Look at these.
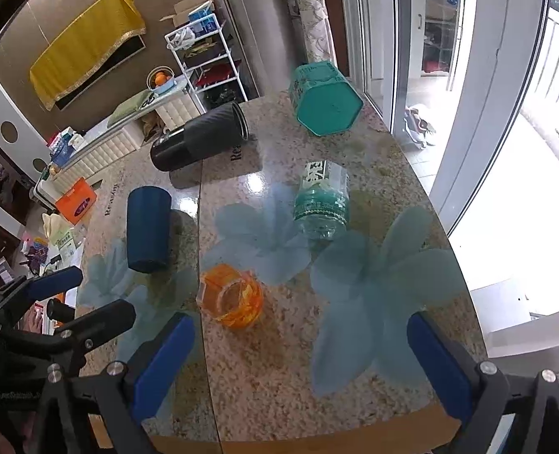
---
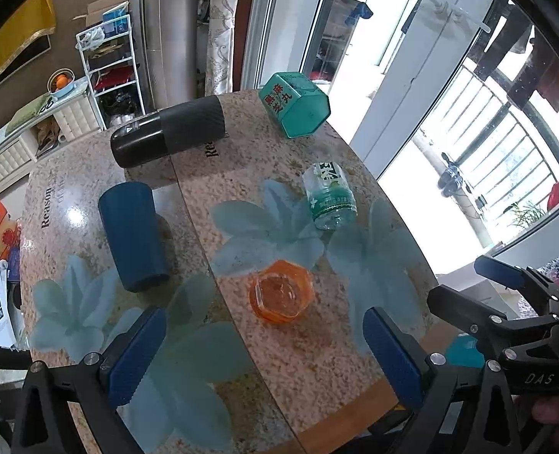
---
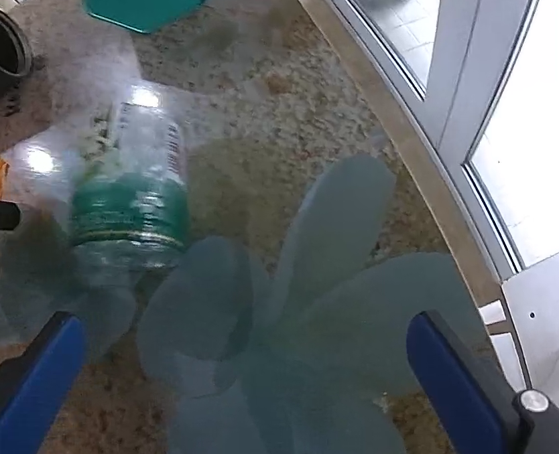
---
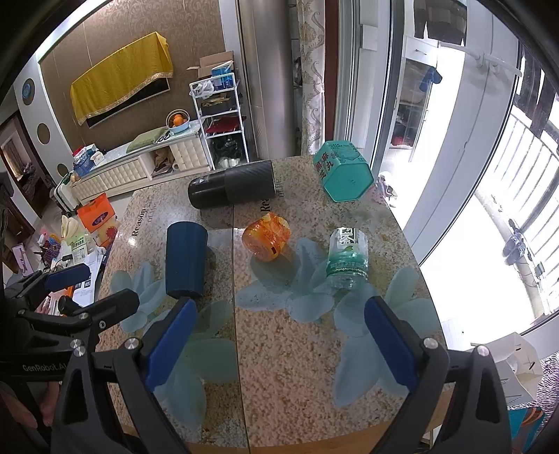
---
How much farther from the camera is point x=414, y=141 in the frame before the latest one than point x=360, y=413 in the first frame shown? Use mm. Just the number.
820
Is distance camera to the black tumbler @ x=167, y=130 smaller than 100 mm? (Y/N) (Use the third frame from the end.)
N
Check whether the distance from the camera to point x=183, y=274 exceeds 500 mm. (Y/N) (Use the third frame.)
N
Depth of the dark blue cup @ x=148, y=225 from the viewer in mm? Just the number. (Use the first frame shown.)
331
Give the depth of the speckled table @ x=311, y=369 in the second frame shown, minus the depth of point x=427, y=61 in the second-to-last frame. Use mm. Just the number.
-822
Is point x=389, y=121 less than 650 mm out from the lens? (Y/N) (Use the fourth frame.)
N
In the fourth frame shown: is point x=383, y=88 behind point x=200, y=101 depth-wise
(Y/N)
N
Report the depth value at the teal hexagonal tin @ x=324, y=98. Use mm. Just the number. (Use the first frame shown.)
341
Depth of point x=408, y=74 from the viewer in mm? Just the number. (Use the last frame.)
1030
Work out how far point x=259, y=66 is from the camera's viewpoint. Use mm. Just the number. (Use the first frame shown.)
1405
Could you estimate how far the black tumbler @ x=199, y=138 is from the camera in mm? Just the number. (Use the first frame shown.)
392
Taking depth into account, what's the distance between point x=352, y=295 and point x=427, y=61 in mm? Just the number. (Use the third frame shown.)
1069
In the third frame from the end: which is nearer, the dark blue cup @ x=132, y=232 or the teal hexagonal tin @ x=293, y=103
dark blue cup
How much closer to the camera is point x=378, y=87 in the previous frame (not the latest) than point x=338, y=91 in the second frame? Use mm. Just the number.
724
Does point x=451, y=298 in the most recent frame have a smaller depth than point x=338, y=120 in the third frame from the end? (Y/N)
Y
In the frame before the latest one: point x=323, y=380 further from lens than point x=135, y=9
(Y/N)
N
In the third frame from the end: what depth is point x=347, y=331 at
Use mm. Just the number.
276
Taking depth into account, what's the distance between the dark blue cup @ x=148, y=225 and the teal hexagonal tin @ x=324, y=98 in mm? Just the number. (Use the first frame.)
313
